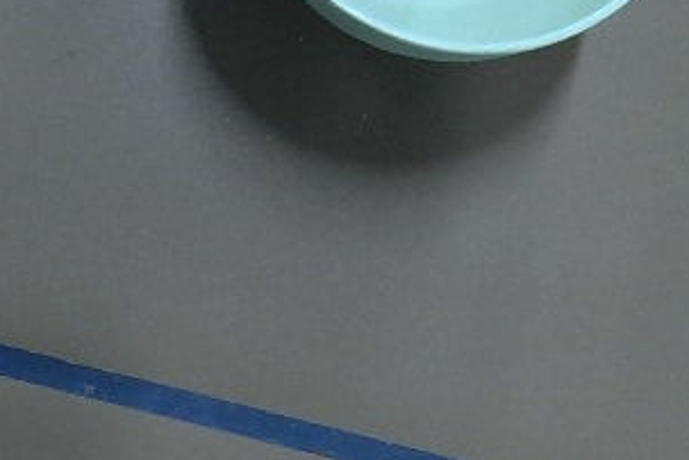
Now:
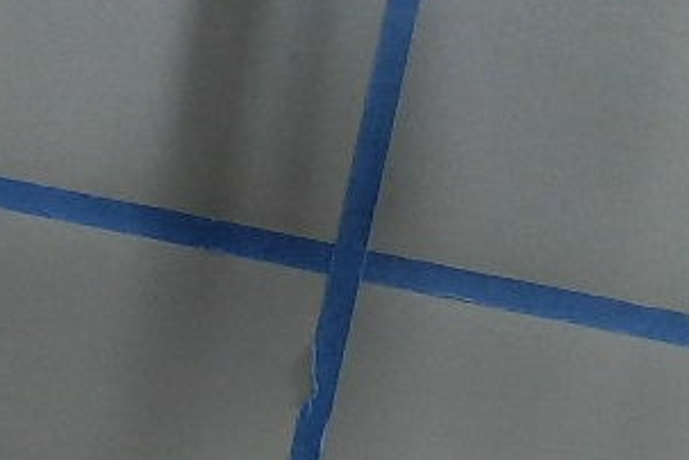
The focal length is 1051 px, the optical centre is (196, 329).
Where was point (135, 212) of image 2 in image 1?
out of view
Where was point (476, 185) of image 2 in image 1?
out of view
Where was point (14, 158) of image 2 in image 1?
out of view
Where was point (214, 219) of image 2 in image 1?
out of view
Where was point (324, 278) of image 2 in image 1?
out of view
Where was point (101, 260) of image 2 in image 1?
out of view
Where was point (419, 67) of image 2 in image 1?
out of view
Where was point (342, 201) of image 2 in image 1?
out of view
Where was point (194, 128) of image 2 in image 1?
out of view
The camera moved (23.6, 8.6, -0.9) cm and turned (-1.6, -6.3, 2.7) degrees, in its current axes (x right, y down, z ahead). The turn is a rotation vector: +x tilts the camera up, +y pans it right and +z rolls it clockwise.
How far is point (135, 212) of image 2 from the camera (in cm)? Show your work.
Match in image 1: out of view, so can't triangulate
Estimated depth ≈ 33.1 cm
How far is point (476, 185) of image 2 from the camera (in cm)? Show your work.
Match in image 1: out of view, so can't triangulate
Estimated depth ≈ 32.6 cm
